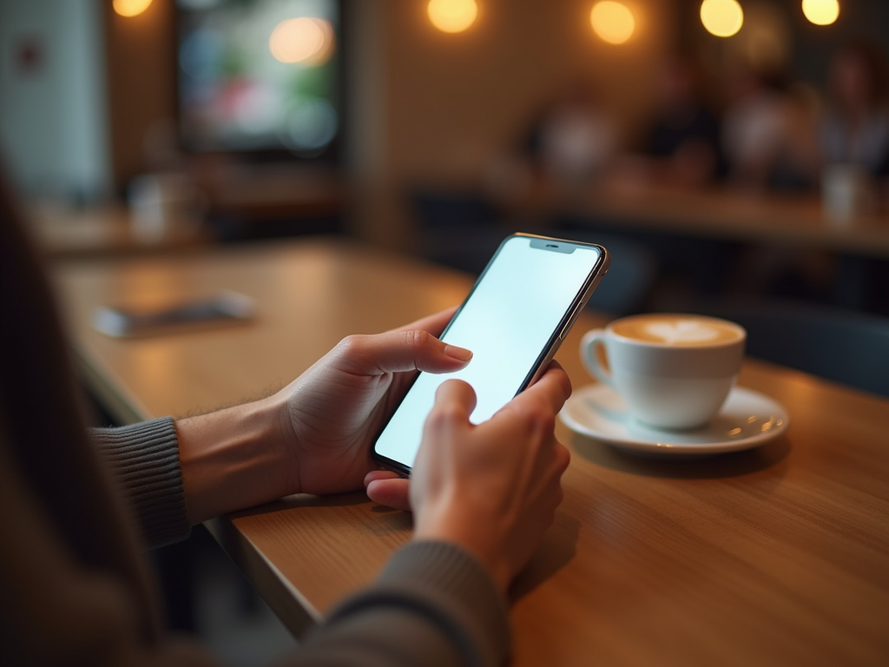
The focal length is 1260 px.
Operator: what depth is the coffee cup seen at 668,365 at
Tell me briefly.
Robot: Somewhere near 0.704 m.
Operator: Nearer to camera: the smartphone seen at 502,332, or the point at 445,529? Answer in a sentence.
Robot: It looks like the point at 445,529 is nearer.
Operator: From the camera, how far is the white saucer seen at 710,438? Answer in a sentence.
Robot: I'd estimate 0.716 m.
